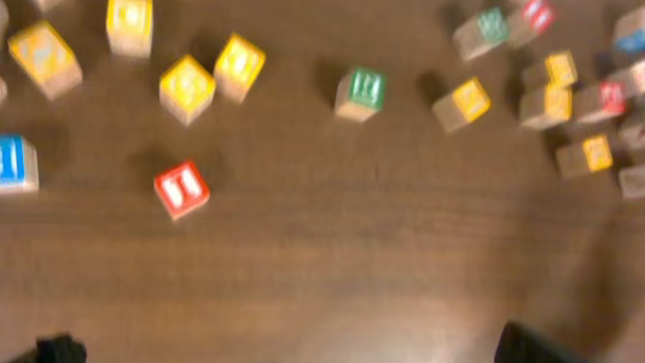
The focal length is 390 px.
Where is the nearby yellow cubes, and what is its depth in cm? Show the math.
Position in the image: (187, 90)
Edge pixels: (166, 109), (205, 70)
Span in pixels = sqrt((205 - 166)^2 + (109 - 70)^2) = 55 px
True span ≈ 4.3 cm
Distance = focal length * true span / span in pixels = 390 * 4.3 / 55 = 30.5 cm
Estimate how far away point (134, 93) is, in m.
0.31
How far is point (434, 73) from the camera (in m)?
0.39
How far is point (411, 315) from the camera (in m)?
0.35
